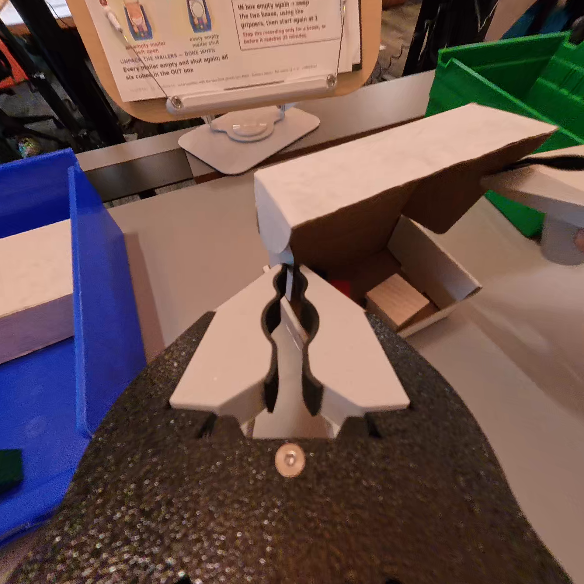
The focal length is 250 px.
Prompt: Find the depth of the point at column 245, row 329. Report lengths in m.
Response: 0.088 metres

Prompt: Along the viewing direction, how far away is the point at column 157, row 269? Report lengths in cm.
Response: 29.5 centimetres

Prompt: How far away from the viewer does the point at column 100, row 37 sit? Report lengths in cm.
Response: 25.8 centimetres

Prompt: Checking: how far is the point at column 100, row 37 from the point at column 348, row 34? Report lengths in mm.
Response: 278 millimetres

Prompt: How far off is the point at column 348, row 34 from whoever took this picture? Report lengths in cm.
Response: 30.0 centimetres

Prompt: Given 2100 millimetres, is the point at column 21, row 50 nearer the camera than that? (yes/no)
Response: yes

